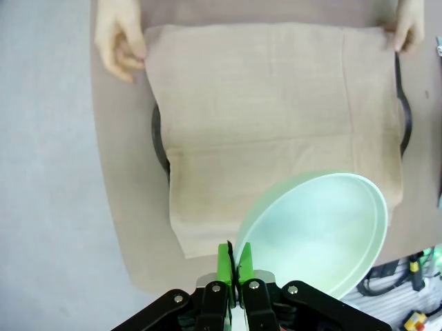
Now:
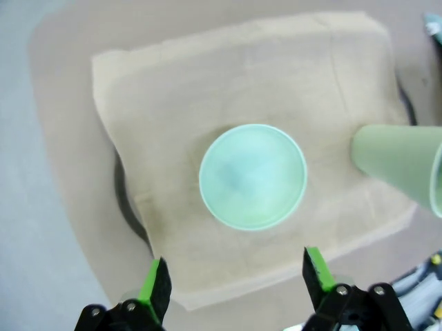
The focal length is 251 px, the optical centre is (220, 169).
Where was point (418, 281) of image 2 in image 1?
[395, 285]
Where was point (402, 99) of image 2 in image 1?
[402, 102]
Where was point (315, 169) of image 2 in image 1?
[318, 142]
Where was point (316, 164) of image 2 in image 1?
[320, 138]
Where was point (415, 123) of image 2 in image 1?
[410, 124]
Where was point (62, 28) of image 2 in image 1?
out of view
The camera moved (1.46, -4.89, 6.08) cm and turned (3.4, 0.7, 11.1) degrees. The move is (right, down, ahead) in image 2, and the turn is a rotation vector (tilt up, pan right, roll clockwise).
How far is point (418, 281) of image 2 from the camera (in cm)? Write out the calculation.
In image 1: (395, 285)
Lens distortion: too large to triangulate
Depth by eye: about 55.4 cm
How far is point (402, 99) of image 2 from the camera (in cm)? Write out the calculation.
In image 1: (402, 102)
Lens distortion: too large to triangulate
Depth by eye: about 28.7 cm
